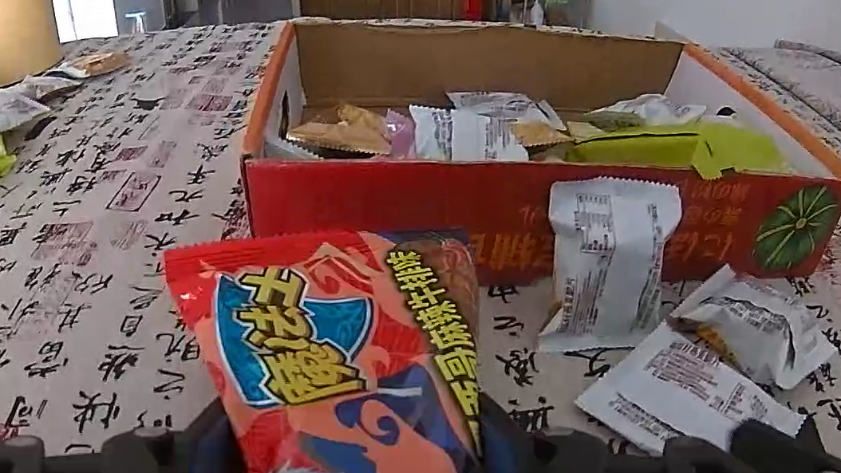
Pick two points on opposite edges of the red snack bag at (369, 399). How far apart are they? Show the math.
Actual size ≈ 6.0 cm
Endpoints: (224, 406), (478, 394)
Size in pixels = sqrt((478 - 224)^2 + (406 - 394)^2) = 254 px
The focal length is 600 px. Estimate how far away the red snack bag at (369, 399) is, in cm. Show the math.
Distance = focal length * actual size / size in pixels = 600 * 6.0 / 254 = 14.2 cm
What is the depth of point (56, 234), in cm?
32.1
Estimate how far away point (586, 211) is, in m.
0.236
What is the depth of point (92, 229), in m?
0.325
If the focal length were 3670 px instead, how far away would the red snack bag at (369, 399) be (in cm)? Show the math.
Distance = focal length * actual size / size in pixels = 3670 * 6.0 / 254 = 86.7 cm
